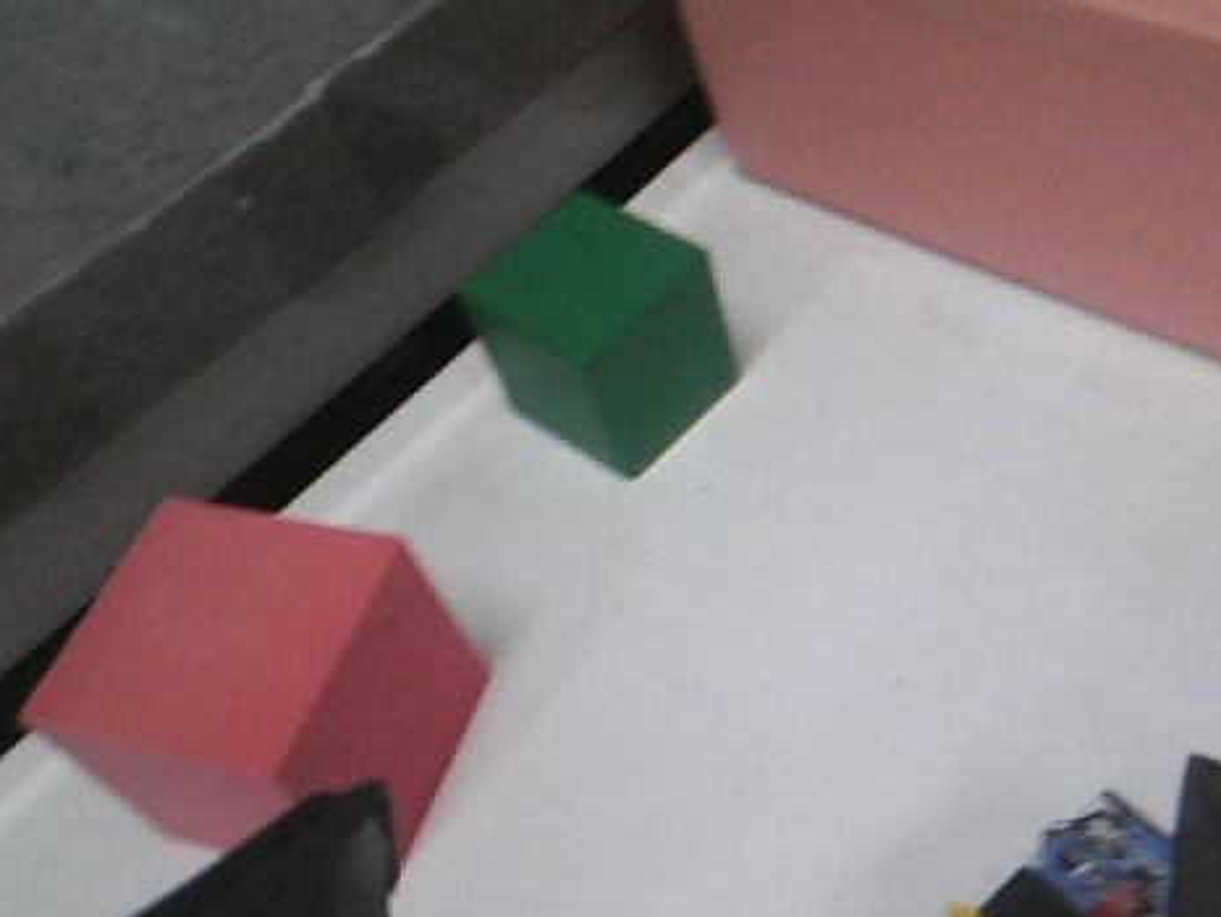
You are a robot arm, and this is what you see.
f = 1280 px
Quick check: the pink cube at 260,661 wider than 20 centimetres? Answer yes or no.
No.
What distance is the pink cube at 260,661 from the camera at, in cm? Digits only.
26
